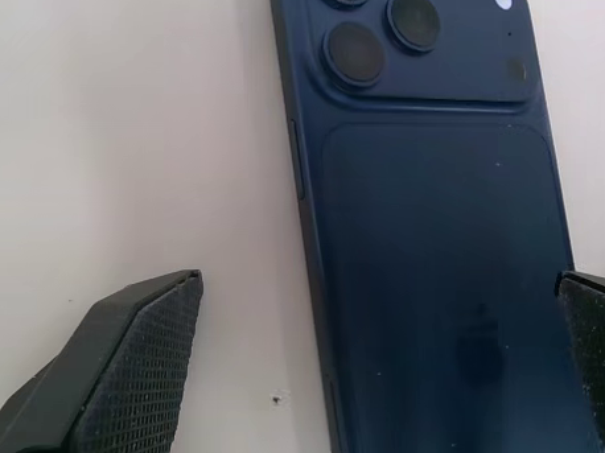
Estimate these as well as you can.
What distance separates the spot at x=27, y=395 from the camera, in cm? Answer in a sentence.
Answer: The camera sees the spot at x=27, y=395 at a depth of 6.2 cm.
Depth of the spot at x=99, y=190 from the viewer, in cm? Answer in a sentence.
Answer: From where the picture was taken, the spot at x=99, y=190 is about 9.9 cm away.
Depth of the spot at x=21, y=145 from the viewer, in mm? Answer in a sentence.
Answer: Looking through the camera, the spot at x=21, y=145 is about 96 mm away.
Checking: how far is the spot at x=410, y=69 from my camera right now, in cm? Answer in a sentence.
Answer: From the lens, the spot at x=410, y=69 is about 11.8 cm away.
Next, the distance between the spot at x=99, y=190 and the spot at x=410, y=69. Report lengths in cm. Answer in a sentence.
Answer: Measured in 3D, the distance from the spot at x=99, y=190 to the spot at x=410, y=69 is 7.1 cm.
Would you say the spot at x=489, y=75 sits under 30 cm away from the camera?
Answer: Yes.
